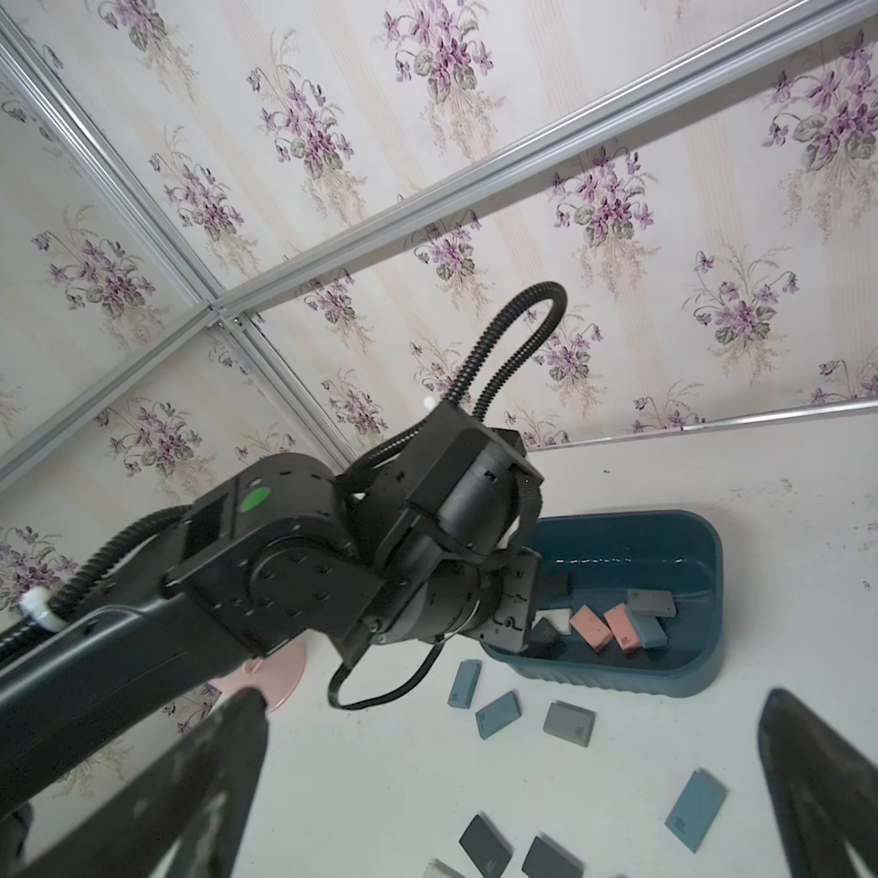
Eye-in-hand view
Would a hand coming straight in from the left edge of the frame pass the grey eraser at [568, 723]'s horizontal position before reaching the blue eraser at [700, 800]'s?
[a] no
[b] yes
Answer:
b
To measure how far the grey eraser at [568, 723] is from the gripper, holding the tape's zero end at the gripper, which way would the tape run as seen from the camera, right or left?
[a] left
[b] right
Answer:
b
